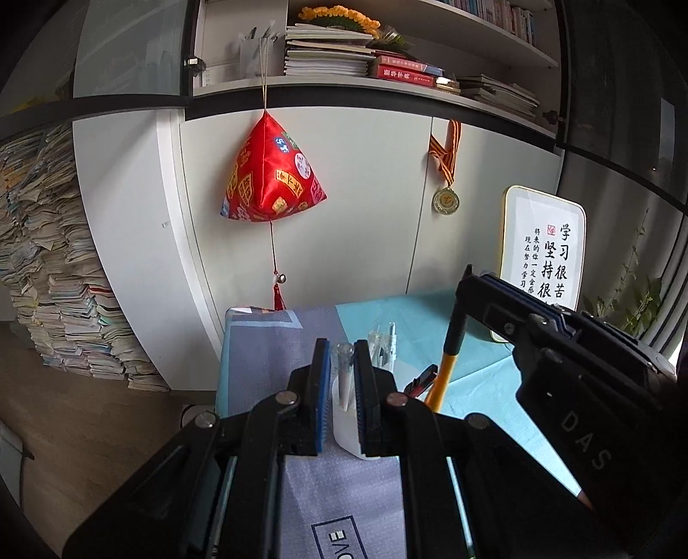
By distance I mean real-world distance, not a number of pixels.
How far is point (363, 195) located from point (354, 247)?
0.124m

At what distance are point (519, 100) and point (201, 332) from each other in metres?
1.153

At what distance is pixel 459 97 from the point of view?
0.456 meters

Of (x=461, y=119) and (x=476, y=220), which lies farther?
(x=476, y=220)

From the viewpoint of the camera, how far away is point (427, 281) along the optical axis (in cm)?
71.8

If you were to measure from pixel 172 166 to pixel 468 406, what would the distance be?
62.1 cm

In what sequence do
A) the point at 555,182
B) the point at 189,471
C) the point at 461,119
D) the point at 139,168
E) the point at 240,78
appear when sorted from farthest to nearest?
the point at 555,182, the point at 461,119, the point at 240,78, the point at 139,168, the point at 189,471

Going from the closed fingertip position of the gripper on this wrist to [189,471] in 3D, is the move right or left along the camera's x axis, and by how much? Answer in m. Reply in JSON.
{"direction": "left", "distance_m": 0.038}

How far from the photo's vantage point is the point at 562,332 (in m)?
0.081

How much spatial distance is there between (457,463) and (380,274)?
0.617 metres

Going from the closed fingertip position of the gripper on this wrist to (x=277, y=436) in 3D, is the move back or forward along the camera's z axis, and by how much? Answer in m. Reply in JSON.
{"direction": "back", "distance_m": 0.069}

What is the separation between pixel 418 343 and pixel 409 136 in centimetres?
41.2

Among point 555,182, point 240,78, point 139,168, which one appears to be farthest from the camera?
point 555,182

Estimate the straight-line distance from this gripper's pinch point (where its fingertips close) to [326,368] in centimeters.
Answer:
3.5

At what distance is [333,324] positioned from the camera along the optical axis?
0.384 meters

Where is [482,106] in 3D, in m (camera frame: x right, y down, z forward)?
(0.331, -0.423, 0.472)

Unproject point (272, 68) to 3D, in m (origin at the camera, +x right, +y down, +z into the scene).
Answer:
(-0.149, -0.432, 0.391)

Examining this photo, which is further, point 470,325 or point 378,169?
point 378,169

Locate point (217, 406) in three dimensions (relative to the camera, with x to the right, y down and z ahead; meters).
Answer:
(-0.149, 0.146, 0.255)

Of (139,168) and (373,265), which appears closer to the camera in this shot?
(139,168)

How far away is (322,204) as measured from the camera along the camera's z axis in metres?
0.531

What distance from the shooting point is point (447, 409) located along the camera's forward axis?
26.7 cm

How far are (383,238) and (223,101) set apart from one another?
0.465 metres

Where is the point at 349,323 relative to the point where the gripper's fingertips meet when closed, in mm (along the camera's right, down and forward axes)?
(6, 28, 257)

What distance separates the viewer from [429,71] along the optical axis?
0.411 meters

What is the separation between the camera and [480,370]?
1.020 ft

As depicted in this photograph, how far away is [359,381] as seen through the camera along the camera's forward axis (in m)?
0.091
